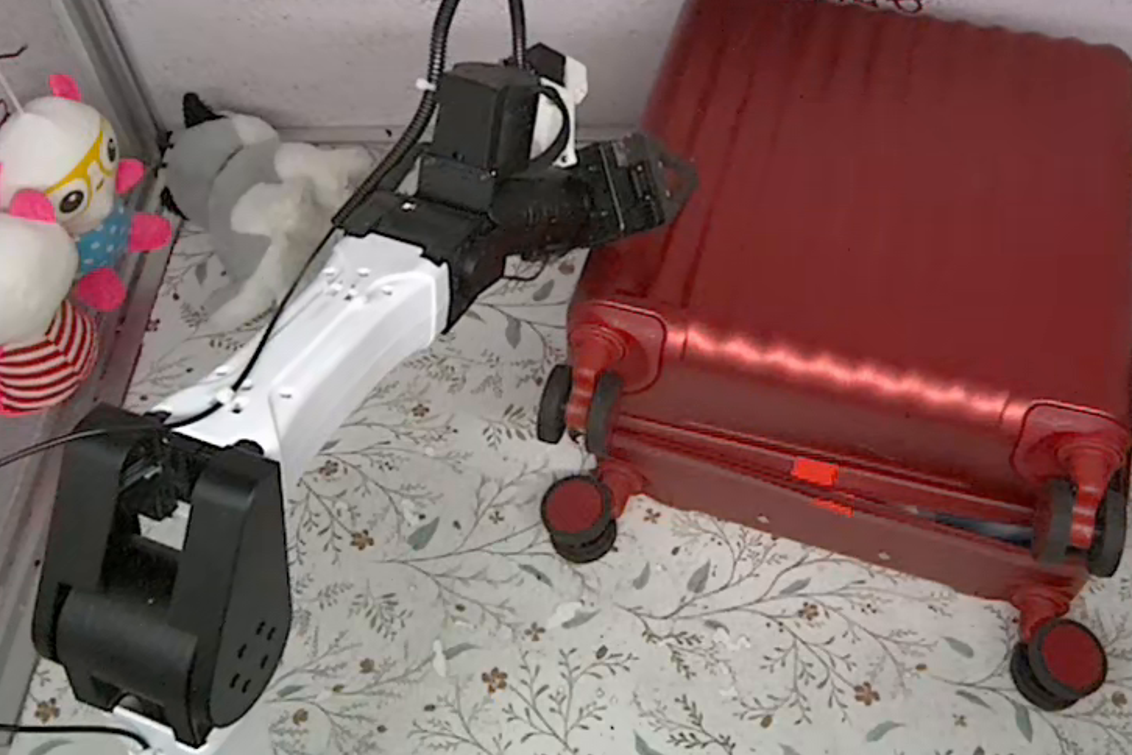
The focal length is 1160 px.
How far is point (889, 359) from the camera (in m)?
0.792
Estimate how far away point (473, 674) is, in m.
0.879
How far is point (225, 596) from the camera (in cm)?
47.9
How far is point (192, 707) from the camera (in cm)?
48.8
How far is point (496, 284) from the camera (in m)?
0.687
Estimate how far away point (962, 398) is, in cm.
77.0
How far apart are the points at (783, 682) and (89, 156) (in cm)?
70.0
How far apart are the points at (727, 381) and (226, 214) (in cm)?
50.8
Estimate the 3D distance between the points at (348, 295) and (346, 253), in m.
0.043
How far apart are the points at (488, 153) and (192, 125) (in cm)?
55.8
